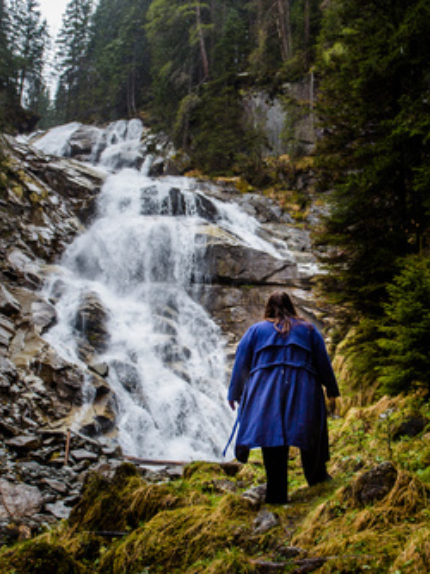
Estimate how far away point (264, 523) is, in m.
3.116
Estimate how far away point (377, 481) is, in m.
2.895
